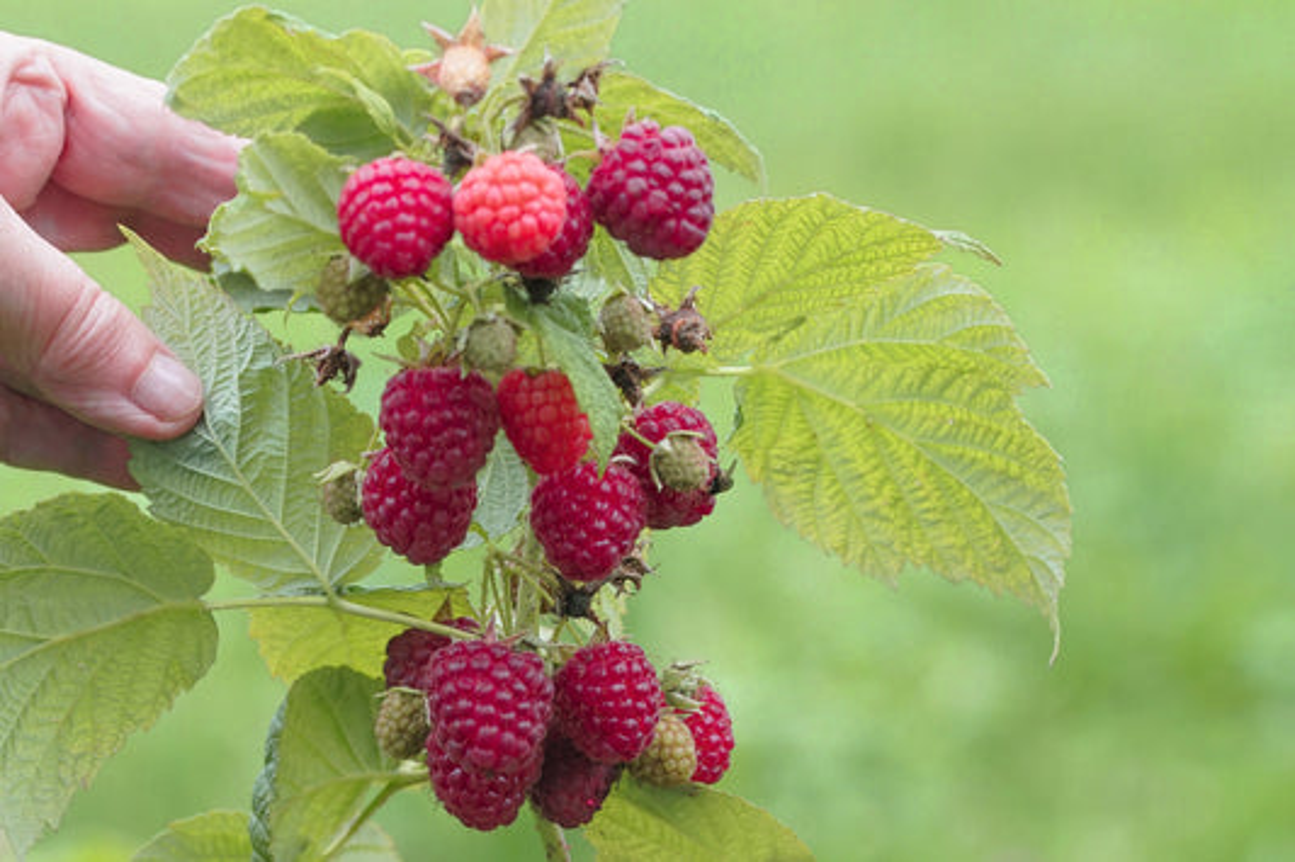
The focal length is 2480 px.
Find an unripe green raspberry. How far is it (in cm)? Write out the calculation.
Pixel: (666, 753)
Edges: (652, 783), (681, 719)
Span in pixels = √((681 - 652)² + (783 - 719)²) = 70 px
Actual span ≈ 1.3 cm
Depth = focal length × actual span / span in pixels = 2480 × 1.3 / 70 = 46.1 cm
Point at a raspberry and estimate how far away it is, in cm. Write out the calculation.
Pixel: (654, 190)
Edges: (632, 125), (674, 256)
Span in pixels = √((674 - 632)² + (256 - 125)²) = 138 px
Actual span ≈ 2.2 cm
Depth = focal length × actual span / span in pixels = 2480 × 2.2 / 138 = 39.5 cm
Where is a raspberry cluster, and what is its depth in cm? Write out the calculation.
Pixel: (535, 404)
Edges: (477, 25), (550, 819)
Span in pixels = √((550 - 477)² + (819 - 25)²) = 797 px
Actual span ≈ 13.3 cm
Depth = focal length × actual span / span in pixels = 2480 × 13.3 / 797 = 41.4 cm
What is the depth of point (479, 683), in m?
0.414
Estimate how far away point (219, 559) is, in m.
0.469
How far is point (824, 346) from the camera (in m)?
0.477
